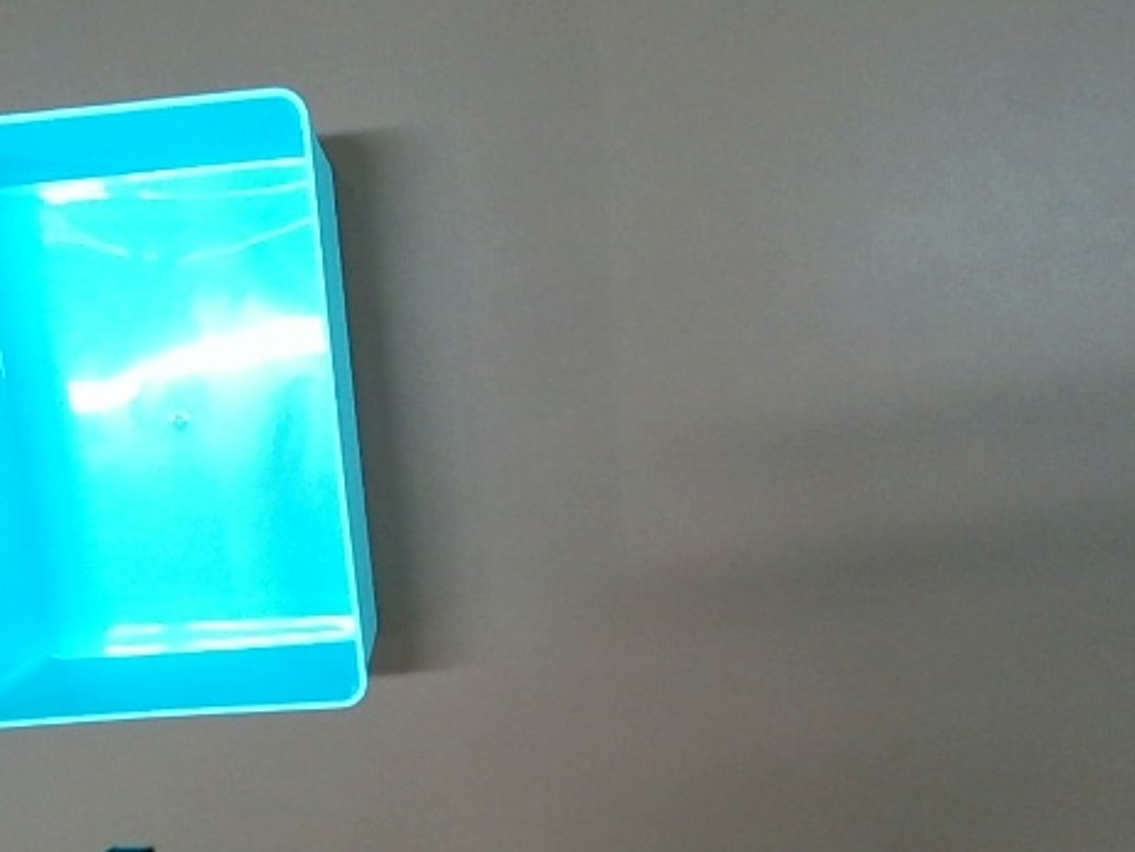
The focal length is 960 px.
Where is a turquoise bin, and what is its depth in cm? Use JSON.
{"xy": [107, 294], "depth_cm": 58.4}
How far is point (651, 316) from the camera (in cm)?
57.8
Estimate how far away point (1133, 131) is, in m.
0.553
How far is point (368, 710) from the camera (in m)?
0.627
